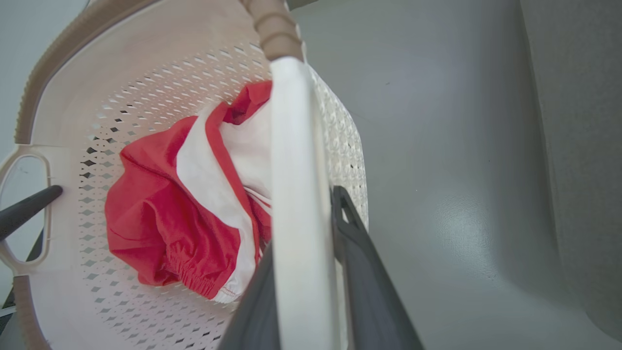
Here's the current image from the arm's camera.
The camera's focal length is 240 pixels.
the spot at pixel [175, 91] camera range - 18.5 centimeters
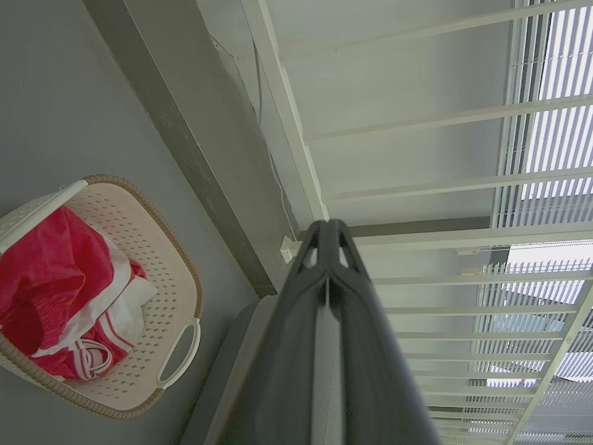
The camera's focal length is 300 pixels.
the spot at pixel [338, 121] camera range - 95.3 centimeters
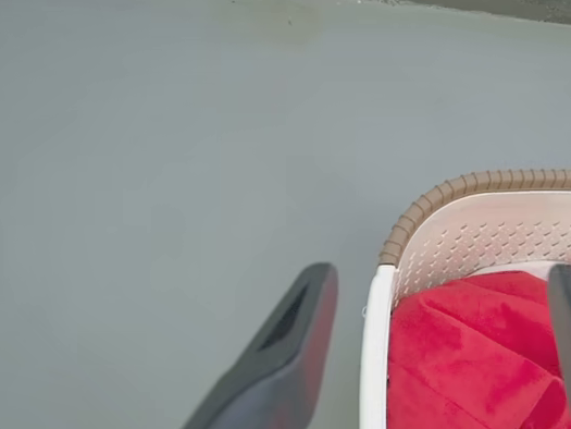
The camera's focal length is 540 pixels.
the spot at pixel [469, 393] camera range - 27.5 centimeters
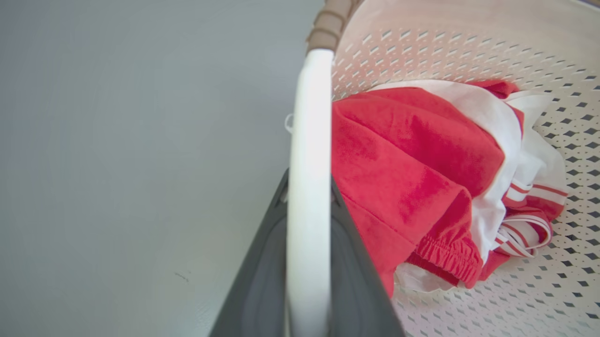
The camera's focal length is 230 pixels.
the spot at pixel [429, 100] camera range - 15.1 centimeters
